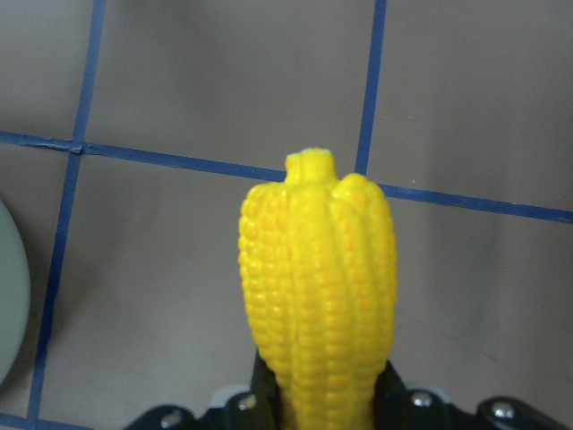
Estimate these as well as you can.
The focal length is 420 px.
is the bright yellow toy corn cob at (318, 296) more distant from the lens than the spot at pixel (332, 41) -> No.
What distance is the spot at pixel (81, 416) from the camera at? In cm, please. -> 34.8
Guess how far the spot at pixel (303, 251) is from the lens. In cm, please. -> 11.3
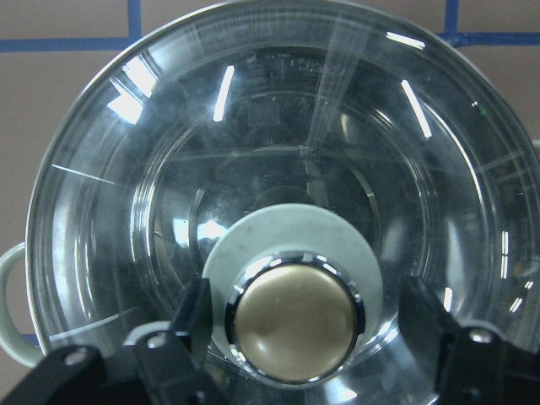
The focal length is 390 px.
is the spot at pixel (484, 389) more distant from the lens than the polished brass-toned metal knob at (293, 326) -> No.
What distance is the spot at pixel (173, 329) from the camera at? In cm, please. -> 11.1
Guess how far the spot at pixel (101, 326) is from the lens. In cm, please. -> 18.2
